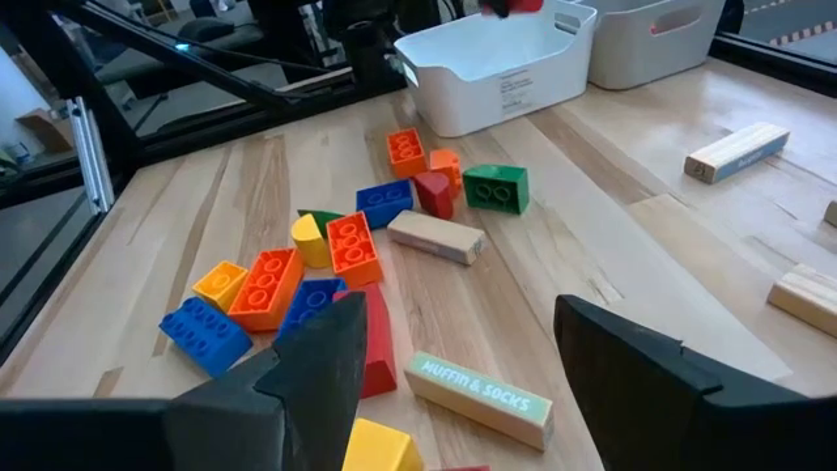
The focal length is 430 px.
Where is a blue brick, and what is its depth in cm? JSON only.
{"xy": [204, 332], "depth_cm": 28.1}
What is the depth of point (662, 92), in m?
0.44
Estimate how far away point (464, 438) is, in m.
0.21
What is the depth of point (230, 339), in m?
0.27
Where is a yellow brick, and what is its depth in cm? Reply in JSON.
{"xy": [382, 450], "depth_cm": 18.4}
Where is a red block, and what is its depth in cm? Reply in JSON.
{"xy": [379, 372], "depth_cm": 22.9}
